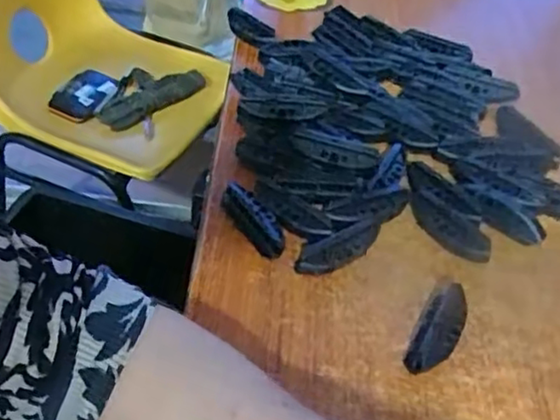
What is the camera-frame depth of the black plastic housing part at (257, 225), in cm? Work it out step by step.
Edges: (226, 187), (282, 252)
Actual span across the view ≈ 6.3 cm
Span in the image = √((282 - 226)² + (252 - 187)²) = 86 px
Focal length ≈ 650 px
Depth = focal length × actual span / span in the image = 650 × 6.3 / 86 = 47.6 cm
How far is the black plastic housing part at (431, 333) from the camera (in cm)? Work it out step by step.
Edges: (455, 282), (416, 374)
Actual span across the view ≈ 6.4 cm
Span in the image = √((455 - 416)² + (374 - 282)²) = 100 px
Depth = focal length × actual span / span in the image = 650 × 6.4 / 100 = 41.6 cm
